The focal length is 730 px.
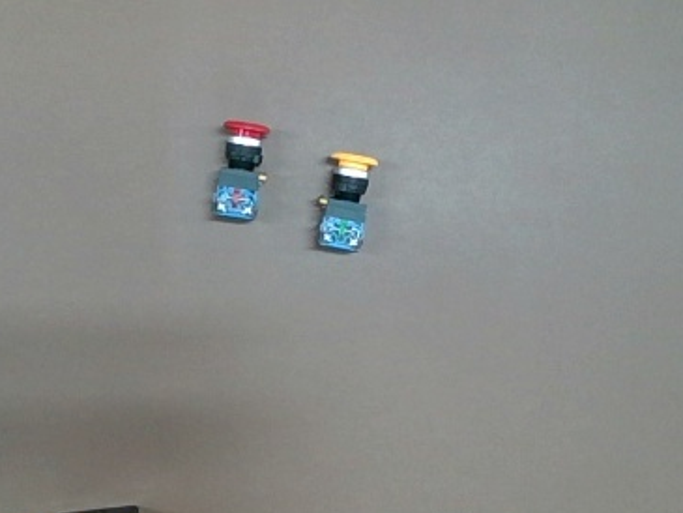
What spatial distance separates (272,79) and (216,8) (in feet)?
0.243

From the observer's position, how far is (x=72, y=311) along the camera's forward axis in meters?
0.589

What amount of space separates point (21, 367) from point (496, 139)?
1.451ft

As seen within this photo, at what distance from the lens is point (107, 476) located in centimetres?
59.7

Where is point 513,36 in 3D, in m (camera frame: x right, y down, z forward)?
(0.140, -0.181, 0.615)

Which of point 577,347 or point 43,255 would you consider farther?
point 577,347

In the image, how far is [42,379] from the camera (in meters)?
0.589

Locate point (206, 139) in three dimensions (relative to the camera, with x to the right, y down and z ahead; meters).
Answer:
(-0.112, -0.097, 0.594)

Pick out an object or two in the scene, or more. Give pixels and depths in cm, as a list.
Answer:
- red-capped pushbutton (242, 165): 58.0 cm

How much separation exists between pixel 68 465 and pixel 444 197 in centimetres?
39.1

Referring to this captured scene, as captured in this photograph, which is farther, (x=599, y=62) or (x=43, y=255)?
(x=599, y=62)

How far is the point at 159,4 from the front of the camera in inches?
23.09

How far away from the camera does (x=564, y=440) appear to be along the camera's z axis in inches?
24.95

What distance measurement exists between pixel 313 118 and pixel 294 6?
0.093 metres

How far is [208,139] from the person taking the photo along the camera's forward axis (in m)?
0.594

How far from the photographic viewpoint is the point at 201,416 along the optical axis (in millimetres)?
603

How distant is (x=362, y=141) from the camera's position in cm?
60.7
